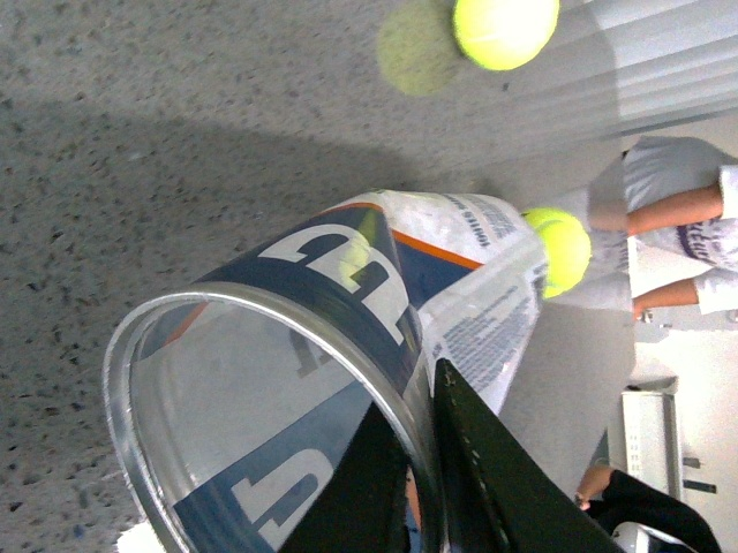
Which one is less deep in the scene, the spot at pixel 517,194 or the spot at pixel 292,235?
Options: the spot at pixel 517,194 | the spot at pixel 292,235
the spot at pixel 292,235
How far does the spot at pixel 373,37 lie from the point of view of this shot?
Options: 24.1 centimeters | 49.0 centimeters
24.1 centimeters
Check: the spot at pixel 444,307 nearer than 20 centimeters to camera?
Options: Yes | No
Yes
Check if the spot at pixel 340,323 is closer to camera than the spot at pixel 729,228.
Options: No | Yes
Yes
